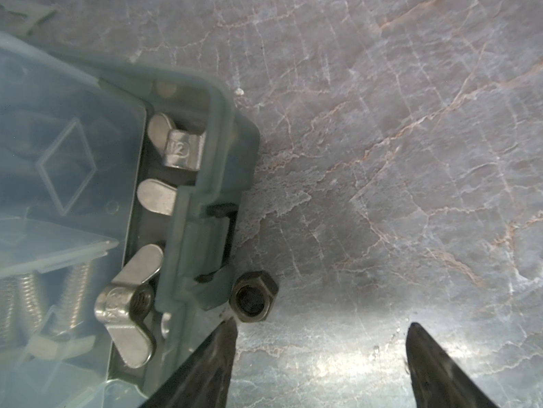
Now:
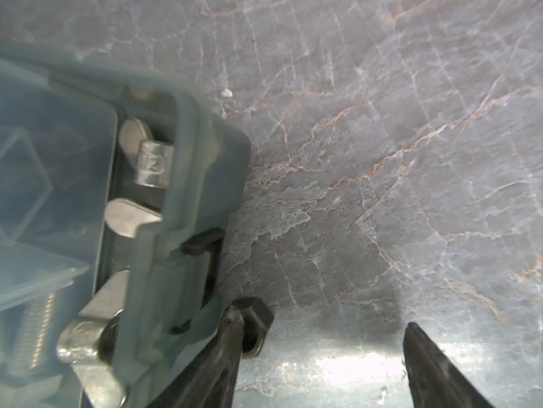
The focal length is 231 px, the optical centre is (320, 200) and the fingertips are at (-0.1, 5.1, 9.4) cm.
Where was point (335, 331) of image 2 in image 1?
[333, 297]
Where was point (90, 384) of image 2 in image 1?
[121, 341]
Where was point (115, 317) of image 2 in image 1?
[143, 284]
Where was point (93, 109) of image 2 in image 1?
[128, 105]
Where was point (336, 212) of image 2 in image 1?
[333, 192]
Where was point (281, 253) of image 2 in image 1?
[285, 228]
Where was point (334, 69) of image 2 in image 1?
[330, 71]
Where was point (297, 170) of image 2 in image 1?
[299, 157]
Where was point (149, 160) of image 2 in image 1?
[177, 145]
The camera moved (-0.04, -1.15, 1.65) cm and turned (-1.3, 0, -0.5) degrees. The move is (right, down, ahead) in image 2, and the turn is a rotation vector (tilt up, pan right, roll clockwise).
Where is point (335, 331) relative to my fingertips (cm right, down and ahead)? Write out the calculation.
Match in image 1: (333, 297)
Lens distortion: small
Without the rotation = (333, 297) rotated by (1.3, 0, 0.5) degrees = (332, 291)
Disparity in y = 291 - 331 = -40 px
Pixels from centre = 291 - 200 = 91 px
Depth = (focal length × move down - pixels from centre × move ahead) / disparity = (231 × (-1.15) - 91 × 1.65) / (-40) = (-265.65 - 150.15) / (-40) = -415.8 / (-40) = 10.4 cm
Right of the camera ≈ 0.7 cm
Down from the camera ≈ 5.5 cm
Offset = (right, down, depth) - fingertips = (0.7, 5.5, 10.4) - (-0.1, 5.1, 9.4) = (0.8, 0.4, 1.0) cm
If I closed now, would that point be between the fingertips? maybe
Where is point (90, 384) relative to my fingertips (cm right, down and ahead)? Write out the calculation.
Match in image 1: (121, 341)
Lens distortion: small
Without the rotation = (121, 341) rotated by (1.3, 0, 0.5) degrees = (122, 332)
Disparity in y = 332 - 384 = -52 px
Pixels from centre = 332 - 200 = 132 px
Depth = (focal length × move down - pixels from centre × move ahead) / disparity = (231 × (-1.15) - 132 × 1.65) / (-52) = (-265.65 - 217.8) / (-52) = -483.45 / (-52) = 9.3 cm
Right of the camera ≈ -9.3 cm
Down from the camera ≈ 6.9 cm
Offset = (right, down, depth) - fingertips = (-9.3, 6.9, 9.3) - (-0.1, 5.1, 9.4) = (-9.2, 1.8, -0.1) cm
If I closed now, would that point be between the fingertips? no
